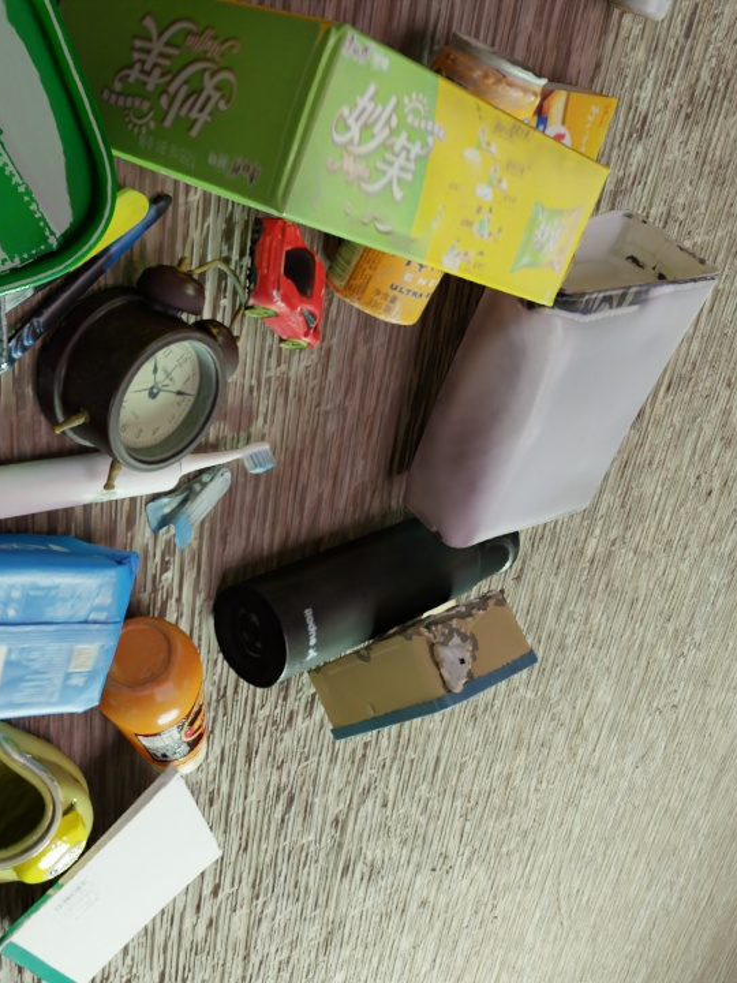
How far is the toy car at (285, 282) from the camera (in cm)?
65.2
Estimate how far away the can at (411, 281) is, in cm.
66.9
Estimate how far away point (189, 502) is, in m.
0.71
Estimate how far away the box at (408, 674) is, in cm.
85.7
